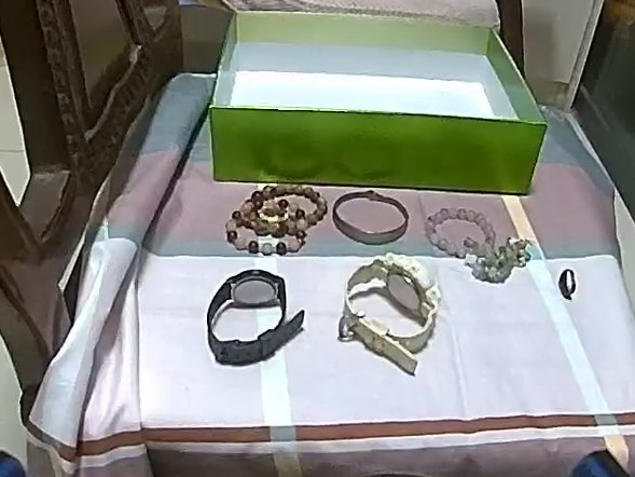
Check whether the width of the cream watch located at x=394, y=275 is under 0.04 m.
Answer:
No.
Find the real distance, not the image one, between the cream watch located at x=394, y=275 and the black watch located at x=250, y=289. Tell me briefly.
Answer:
Around 0.099 m.
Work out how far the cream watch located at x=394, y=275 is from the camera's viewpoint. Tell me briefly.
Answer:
It's 0.455 m away.
